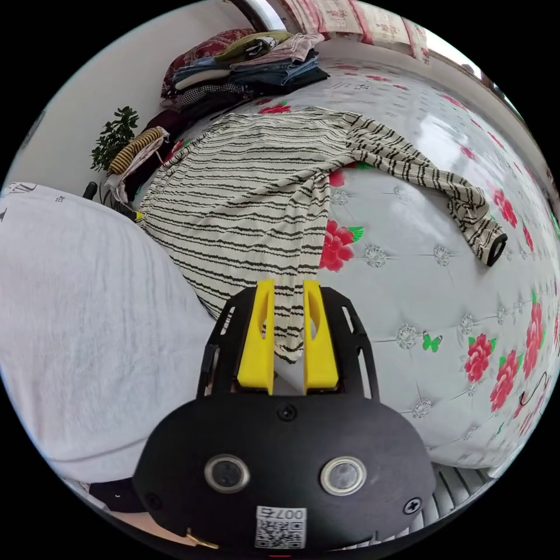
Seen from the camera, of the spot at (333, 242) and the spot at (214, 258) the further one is the spot at (214, 258).
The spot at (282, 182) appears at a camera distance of 32.0 centimeters.
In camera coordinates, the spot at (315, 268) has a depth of 27.3 centimeters.
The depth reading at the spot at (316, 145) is 30.5 centimeters.
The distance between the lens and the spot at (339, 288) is 26.1 centimeters.
